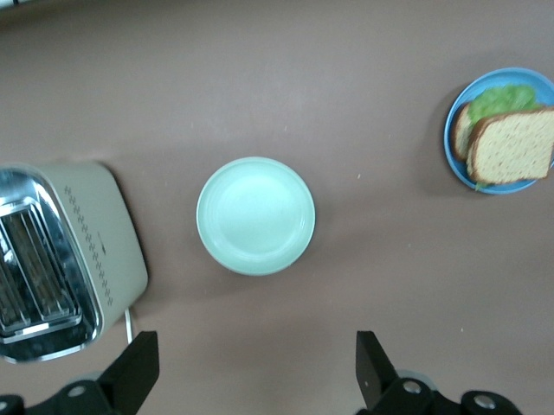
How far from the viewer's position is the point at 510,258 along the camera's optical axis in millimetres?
600

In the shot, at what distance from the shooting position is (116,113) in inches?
21.90

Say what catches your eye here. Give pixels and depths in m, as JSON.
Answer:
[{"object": "blue plate", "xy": [450, 139], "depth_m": 0.556}, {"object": "sandwich", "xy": [512, 145], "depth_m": 0.503}]

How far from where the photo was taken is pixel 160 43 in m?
0.538

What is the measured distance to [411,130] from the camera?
56.3cm

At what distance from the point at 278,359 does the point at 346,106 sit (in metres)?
0.474

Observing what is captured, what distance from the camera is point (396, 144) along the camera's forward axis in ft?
1.859

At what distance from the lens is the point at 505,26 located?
0.535 metres

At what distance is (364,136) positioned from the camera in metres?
0.564

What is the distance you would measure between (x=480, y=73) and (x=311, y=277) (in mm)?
447

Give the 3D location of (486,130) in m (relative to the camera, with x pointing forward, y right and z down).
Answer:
(0.487, 0.304, -0.118)

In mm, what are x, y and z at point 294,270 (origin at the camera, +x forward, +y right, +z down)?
(603, 27, 106)

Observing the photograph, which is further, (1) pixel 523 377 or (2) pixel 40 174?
(1) pixel 523 377

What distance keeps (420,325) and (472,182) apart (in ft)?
0.904

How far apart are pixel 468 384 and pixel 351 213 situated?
41.2 centimetres

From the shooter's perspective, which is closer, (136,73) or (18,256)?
(18,256)

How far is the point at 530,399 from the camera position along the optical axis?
2.119 ft
